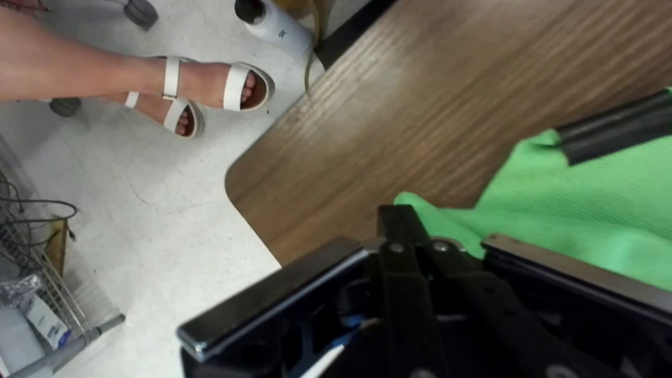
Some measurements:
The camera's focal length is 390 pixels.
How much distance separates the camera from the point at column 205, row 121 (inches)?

40.7 inches

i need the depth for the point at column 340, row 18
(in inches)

35.4 inches

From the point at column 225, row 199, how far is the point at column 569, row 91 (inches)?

37.6 inches

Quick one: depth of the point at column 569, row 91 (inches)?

7.7 inches

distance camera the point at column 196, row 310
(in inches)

44.1 inches

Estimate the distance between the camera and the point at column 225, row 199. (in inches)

41.3 inches

